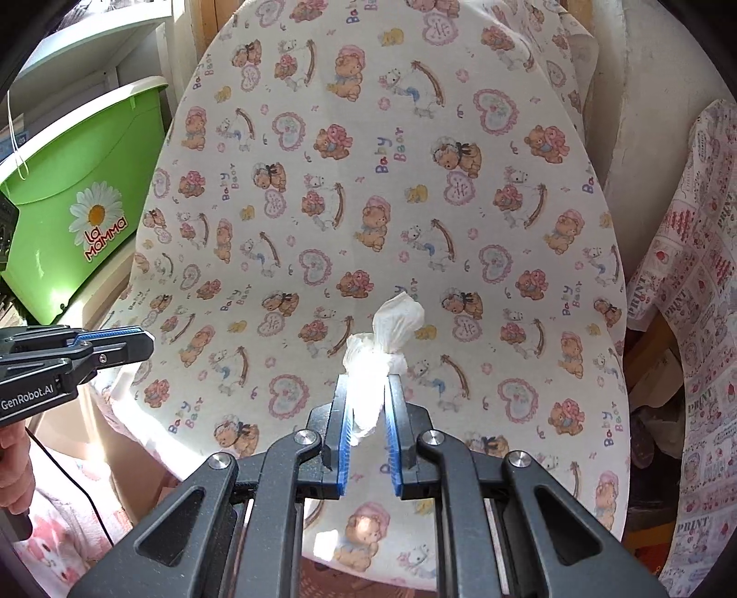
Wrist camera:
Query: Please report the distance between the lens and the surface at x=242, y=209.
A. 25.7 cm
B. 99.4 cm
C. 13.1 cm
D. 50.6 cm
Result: A
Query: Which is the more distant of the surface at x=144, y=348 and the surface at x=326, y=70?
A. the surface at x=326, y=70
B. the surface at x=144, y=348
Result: A
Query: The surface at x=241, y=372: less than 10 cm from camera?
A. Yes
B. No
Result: B
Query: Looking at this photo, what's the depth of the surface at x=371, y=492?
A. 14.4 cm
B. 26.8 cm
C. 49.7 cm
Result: A
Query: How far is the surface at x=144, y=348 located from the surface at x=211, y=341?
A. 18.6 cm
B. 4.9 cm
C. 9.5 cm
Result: C
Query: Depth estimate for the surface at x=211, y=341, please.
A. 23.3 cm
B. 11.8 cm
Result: A
